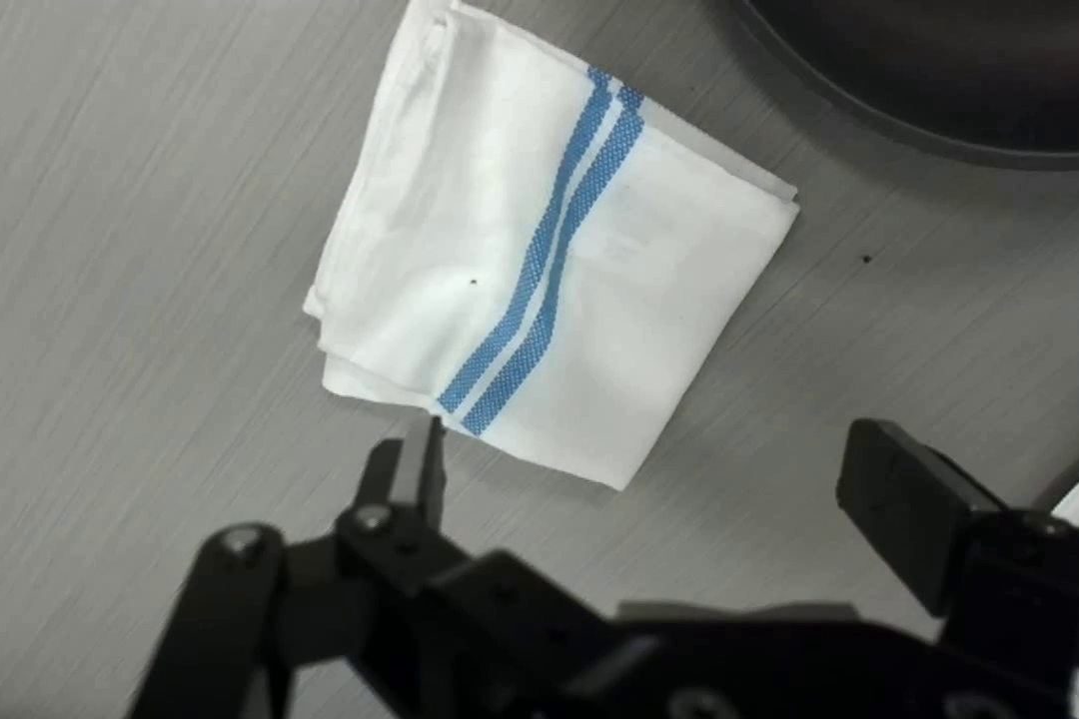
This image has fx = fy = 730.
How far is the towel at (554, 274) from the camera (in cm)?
29.4
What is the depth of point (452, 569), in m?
0.097
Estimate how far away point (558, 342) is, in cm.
30.1
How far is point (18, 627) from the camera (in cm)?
38.7
